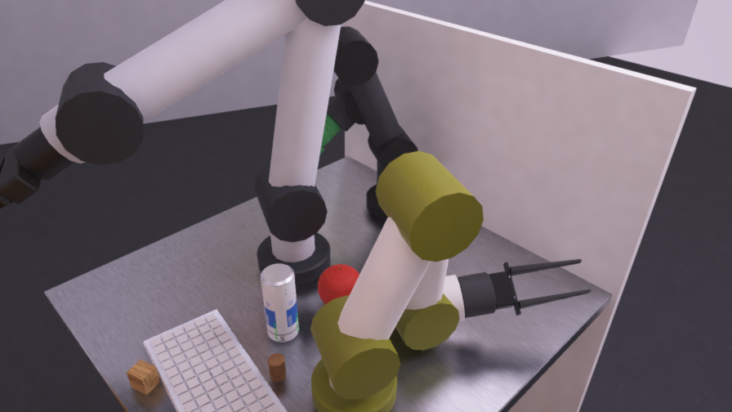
The cylinder at 277,367 lies at roughly 0.83 m from the camera.
In this photo, of the can at 280,302 and point 174,222, the more distant one is point 174,222.
Straight-line distance, the block at 143,377 to the can at 280,302: 0.23 m.
Seen from the camera, the block at 143,377 lies at a depth of 0.82 m.
As the crow flies, the cylinder at 277,367 to point 109,107 is 0.44 m.
Seen from the camera, point 430,340 lies at a depth of 0.88 m.
Of point 336,369 and point 642,407, the one in front from the camera's view is point 336,369.
